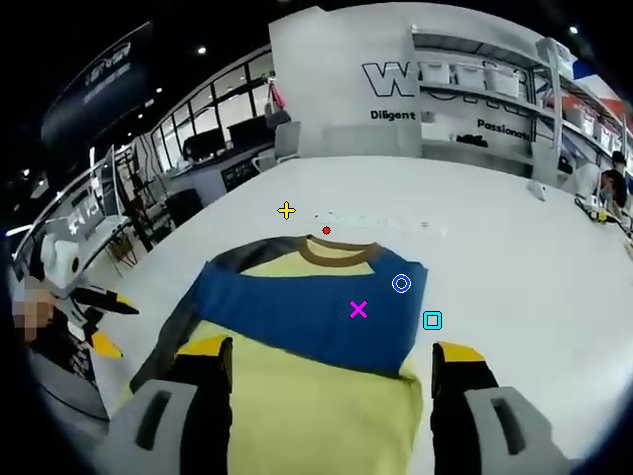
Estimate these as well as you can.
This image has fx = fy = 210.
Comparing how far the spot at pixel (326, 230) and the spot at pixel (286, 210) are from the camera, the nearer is the spot at pixel (326, 230).
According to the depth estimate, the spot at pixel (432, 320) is 181mm from the camera.
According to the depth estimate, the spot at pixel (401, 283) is 218mm from the camera.
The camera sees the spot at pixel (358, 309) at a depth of 197mm.
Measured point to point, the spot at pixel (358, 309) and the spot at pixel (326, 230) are 136mm apart.
